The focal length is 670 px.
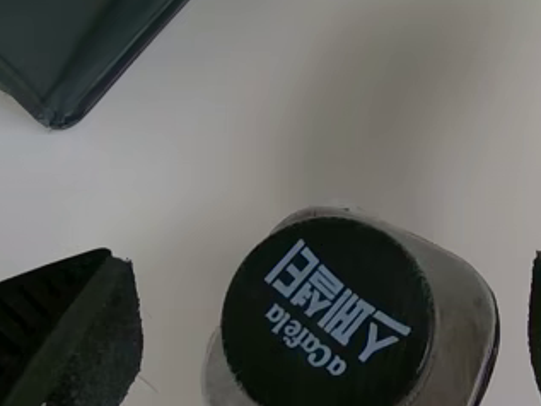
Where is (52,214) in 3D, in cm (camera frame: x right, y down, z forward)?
(-9.6, 0.5, 31.7)

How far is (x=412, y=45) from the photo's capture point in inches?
12.16

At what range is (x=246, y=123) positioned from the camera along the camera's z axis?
313 mm

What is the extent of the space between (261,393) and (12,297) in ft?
0.139

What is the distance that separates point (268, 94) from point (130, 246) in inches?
3.64

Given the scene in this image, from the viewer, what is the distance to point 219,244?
298 millimetres

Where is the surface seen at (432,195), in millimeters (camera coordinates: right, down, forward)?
(71, -3, 286)

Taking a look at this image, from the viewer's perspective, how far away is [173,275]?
297 mm

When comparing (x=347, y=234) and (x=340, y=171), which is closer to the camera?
(x=347, y=234)

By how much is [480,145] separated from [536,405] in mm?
113

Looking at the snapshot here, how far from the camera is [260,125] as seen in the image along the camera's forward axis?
0.311 meters

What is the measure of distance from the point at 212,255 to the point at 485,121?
0.135 metres

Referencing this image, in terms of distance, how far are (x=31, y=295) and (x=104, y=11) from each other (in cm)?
22.7

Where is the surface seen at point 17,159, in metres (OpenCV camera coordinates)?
(-0.115, -0.020, 0.328)

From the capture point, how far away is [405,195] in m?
0.288

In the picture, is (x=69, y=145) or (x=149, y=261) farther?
(x=69, y=145)

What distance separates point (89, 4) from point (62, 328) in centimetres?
23.0

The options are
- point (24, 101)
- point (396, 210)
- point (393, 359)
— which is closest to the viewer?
point (393, 359)

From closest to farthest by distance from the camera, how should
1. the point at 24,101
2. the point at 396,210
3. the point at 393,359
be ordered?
the point at 393,359, the point at 396,210, the point at 24,101

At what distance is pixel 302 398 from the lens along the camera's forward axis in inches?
4.51

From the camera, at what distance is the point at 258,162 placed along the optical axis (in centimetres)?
30.6

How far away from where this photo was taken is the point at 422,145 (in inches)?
11.55

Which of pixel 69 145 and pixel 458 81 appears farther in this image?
pixel 69 145
